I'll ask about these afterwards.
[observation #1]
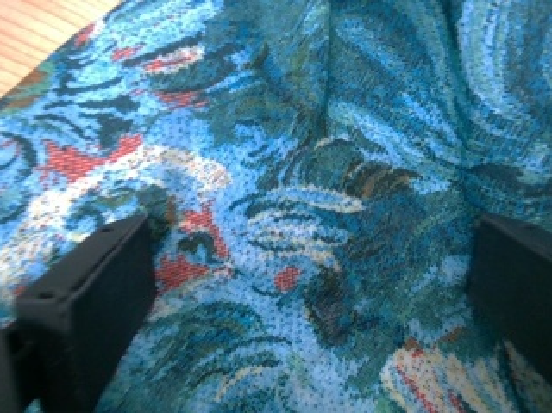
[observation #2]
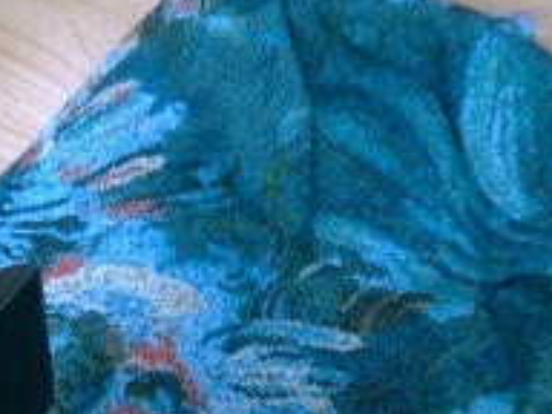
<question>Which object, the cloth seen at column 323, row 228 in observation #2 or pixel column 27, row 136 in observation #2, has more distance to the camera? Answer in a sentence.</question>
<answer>From the camera's viewpoint, the farther of the cloth seen at column 323, row 228 in observation #2 and pixel column 27, row 136 in observation #2 is pixel column 27, row 136 in observation #2.</answer>
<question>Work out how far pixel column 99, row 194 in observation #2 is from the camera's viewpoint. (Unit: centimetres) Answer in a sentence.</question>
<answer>Pixel column 99, row 194 in observation #2 sits 13.7 cm from the camera.</answer>
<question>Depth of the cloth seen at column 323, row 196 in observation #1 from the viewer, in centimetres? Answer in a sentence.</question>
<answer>The range from the camera to the cloth seen at column 323, row 196 in observation #1 is 9.4 cm.</answer>
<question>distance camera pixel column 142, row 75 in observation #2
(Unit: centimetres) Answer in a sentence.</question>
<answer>The distance from the camera to pixel column 142, row 75 in observation #2 comes out to 15.3 cm.</answer>
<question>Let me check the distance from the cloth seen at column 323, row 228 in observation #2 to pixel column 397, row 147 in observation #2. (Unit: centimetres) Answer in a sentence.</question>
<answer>The cloth seen at column 323, row 228 in observation #2 and pixel column 397, row 147 in observation #2 are 2.5 cm apart.</answer>
